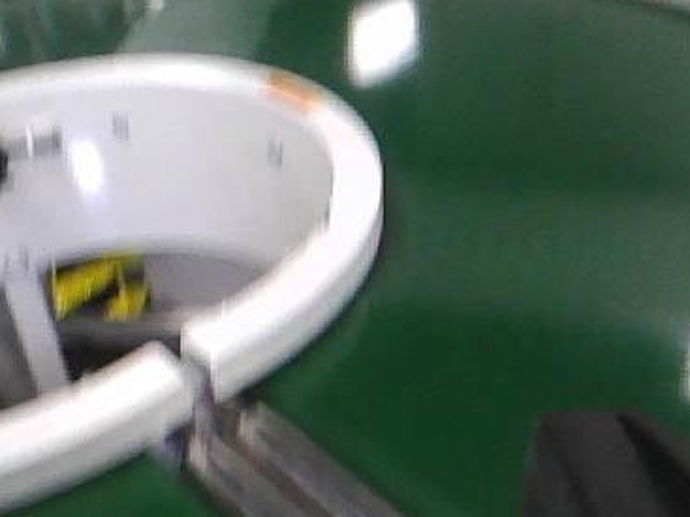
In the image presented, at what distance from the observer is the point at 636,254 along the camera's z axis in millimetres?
719

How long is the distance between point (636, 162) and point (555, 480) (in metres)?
0.757

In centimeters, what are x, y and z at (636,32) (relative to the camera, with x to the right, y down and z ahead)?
(31.6, -24.8, 105.3)

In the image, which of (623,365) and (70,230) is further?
(70,230)

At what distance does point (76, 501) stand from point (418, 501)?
0.202 meters

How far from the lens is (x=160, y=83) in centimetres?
95.9

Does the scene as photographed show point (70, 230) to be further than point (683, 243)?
Yes

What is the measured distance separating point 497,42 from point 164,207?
1.374 feet

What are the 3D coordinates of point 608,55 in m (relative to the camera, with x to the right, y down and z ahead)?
(0.276, -0.215, 1.013)

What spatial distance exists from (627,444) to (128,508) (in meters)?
0.474

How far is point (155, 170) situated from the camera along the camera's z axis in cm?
101.5

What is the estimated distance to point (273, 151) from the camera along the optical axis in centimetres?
92.1

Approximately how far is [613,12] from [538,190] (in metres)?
0.411

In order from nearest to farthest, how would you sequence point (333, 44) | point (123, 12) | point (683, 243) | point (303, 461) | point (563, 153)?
point (303, 461)
point (683, 243)
point (563, 153)
point (333, 44)
point (123, 12)

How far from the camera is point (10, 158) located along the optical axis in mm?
973

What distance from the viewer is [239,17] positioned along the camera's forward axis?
1.196m

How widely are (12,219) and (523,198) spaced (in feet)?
1.846

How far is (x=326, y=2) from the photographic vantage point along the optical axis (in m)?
1.215

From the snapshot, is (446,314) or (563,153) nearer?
(446,314)

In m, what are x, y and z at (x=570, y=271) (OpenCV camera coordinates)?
(0.165, 0.009, 0.709)

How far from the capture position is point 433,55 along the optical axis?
104.9 cm

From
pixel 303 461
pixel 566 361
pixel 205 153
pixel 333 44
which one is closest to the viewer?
pixel 303 461

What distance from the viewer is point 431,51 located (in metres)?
1.059
